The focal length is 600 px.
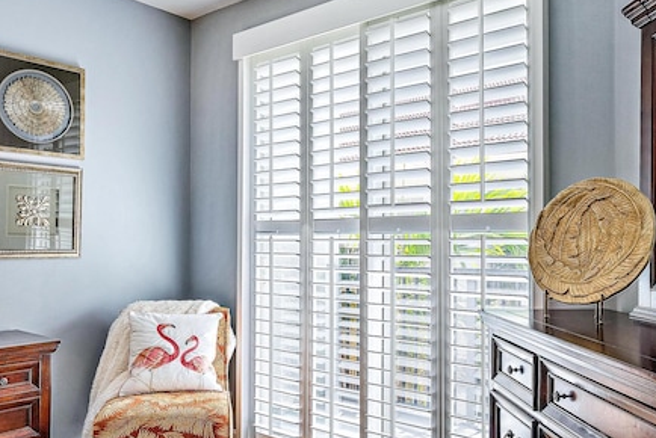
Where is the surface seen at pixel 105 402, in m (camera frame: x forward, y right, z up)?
(2.79, -1.03, -0.85)

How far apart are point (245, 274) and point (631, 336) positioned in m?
2.42

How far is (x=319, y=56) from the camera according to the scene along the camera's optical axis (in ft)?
10.6

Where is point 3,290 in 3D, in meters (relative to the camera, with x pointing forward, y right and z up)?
(3.16, -1.66, -0.37)

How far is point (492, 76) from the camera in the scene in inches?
97.5

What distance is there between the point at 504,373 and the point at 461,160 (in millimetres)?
1040

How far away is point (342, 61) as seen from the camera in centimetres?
310

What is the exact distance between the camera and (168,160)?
3.88 m

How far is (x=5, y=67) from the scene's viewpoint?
3205mm

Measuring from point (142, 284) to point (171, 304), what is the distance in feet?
1.31

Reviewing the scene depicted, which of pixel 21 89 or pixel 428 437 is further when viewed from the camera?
pixel 21 89

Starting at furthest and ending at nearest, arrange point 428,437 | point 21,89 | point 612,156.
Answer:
point 21,89, point 428,437, point 612,156

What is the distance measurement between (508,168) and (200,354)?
175 centimetres

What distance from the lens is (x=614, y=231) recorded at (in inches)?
66.5

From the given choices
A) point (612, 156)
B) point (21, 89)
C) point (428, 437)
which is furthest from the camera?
point (21, 89)

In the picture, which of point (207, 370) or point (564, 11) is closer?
point (564, 11)

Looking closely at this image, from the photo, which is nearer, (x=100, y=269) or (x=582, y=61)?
(x=582, y=61)

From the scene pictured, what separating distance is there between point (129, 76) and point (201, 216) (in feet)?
3.06

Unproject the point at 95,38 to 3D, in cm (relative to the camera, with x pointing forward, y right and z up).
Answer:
(356, -131, 102)

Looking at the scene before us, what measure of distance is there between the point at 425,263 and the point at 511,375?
3.22ft

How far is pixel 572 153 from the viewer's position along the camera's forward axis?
2.31m

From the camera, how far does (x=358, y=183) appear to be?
9.85 ft

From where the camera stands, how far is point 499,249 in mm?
2449
